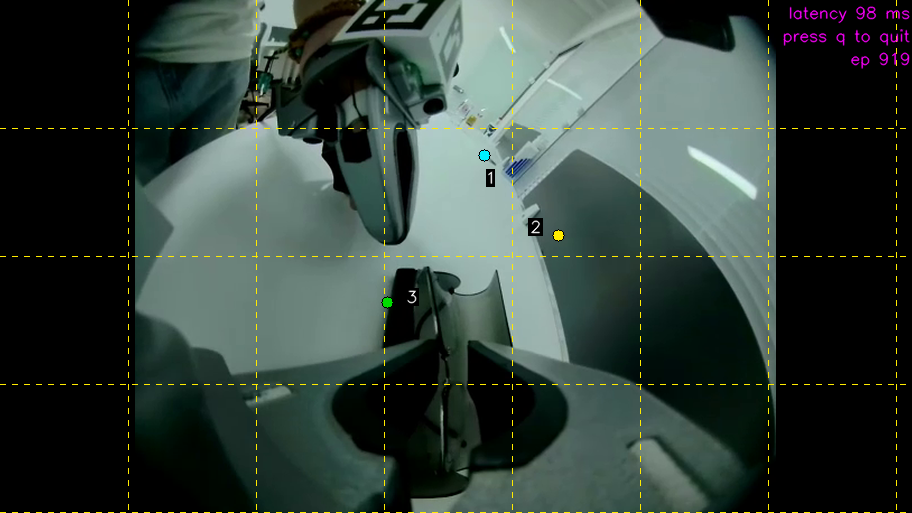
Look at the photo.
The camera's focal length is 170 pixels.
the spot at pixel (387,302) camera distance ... 13.6 centimetres.
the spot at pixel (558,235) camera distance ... 33.7 centimetres.
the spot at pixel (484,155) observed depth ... 71.4 centimetres.
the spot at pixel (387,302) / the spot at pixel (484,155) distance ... 79.5 centimetres.
